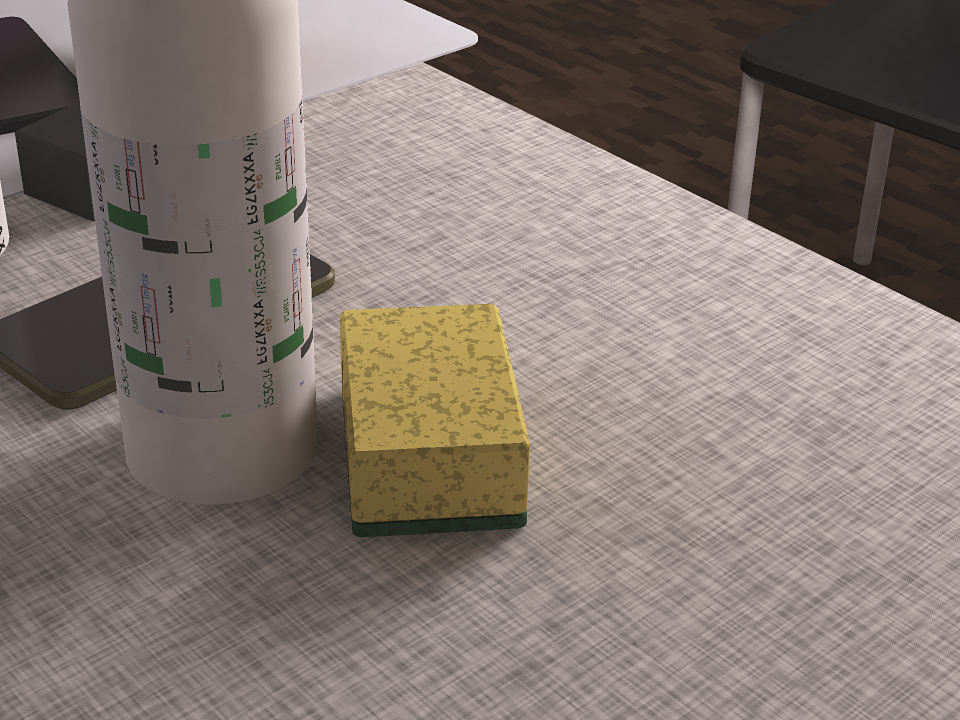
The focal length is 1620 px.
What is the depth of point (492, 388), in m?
0.61
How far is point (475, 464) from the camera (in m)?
0.58
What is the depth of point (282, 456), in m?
0.61
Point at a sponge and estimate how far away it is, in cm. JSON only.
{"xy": [432, 421], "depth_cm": 59.4}
